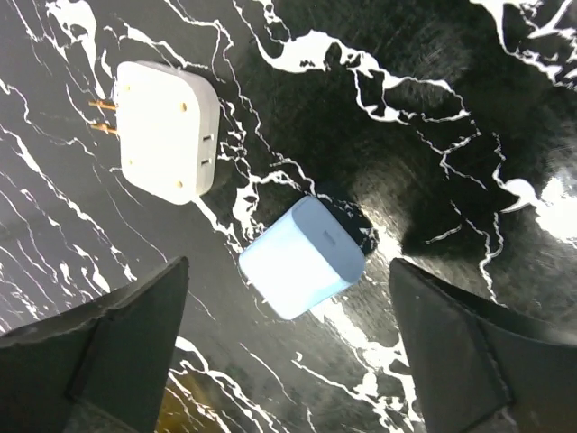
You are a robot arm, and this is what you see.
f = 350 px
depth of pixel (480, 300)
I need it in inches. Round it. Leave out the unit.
4
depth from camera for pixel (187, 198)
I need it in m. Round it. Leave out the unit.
0.18
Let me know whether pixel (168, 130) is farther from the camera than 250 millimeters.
no
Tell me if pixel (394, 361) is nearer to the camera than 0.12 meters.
no
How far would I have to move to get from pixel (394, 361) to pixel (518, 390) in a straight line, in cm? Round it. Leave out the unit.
13
